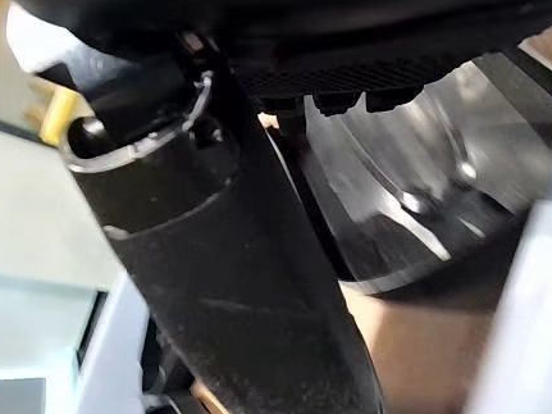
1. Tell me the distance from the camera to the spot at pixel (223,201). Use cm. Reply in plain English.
The spot at pixel (223,201) sits 6.2cm from the camera.
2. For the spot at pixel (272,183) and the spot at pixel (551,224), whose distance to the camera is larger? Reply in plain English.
Between the spot at pixel (272,183) and the spot at pixel (551,224), the object deeper in the scene is the spot at pixel (551,224).
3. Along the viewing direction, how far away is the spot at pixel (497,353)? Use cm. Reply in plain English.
The distance between the camera and the spot at pixel (497,353) comes out to 9.5cm.
